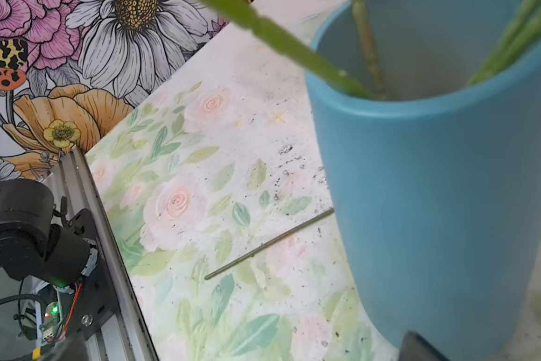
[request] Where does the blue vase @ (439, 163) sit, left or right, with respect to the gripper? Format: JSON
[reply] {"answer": "right"}
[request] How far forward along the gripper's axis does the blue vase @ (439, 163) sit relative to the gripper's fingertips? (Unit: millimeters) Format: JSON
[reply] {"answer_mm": 15}
